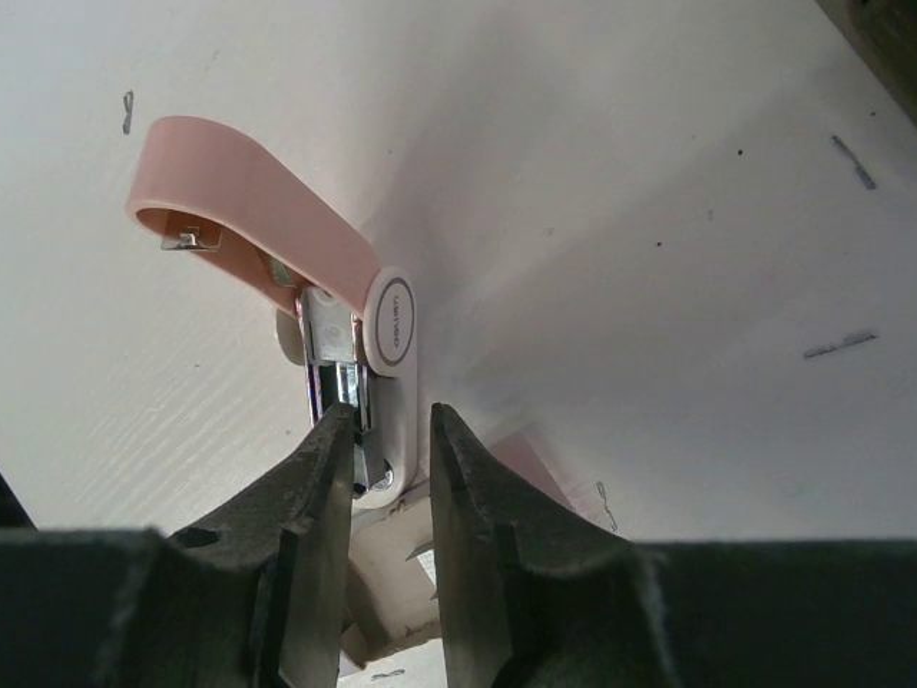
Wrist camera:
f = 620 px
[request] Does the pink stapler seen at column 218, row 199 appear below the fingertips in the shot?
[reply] no
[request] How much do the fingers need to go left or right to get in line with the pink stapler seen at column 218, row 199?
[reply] 2.6 centimeters left
